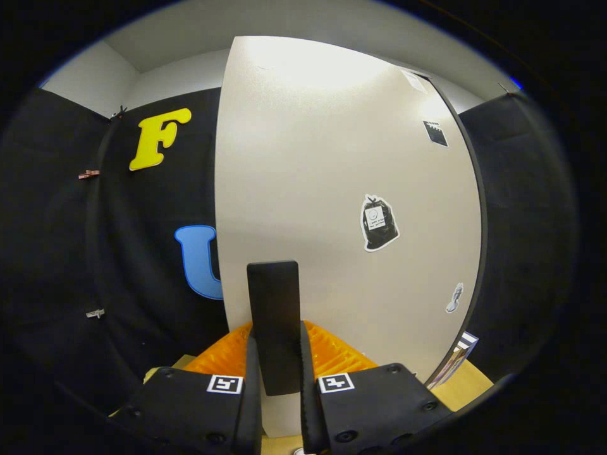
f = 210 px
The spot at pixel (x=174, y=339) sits 572 mm from the camera.
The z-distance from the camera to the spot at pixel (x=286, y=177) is 161 mm.
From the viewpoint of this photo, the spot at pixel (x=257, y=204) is 155 mm away.
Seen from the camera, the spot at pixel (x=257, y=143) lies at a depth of 156 mm.
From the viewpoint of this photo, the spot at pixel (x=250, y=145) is 155 mm away.
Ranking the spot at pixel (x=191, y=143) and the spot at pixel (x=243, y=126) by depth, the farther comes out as the spot at pixel (x=191, y=143).
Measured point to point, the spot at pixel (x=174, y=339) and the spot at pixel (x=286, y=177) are 830 mm apart.
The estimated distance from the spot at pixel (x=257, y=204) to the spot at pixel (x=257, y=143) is 60 mm.
